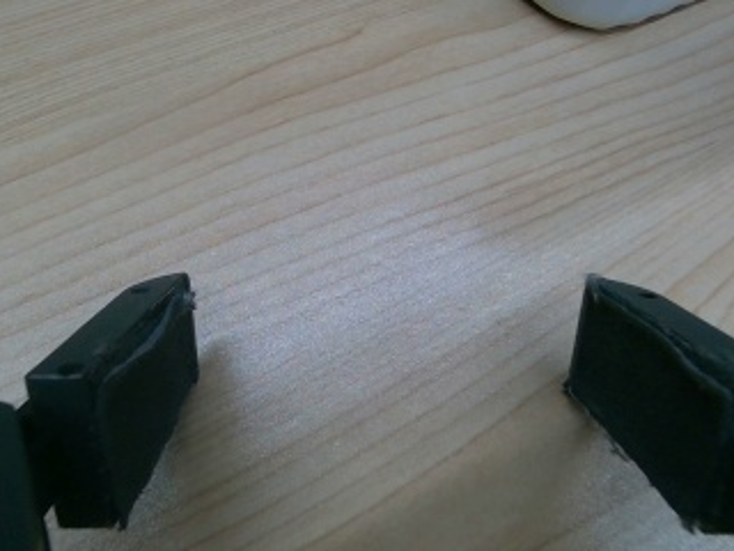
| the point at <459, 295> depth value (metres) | 0.112 |
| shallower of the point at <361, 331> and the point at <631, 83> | point at <361, 331> |
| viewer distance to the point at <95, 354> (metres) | 0.061 |
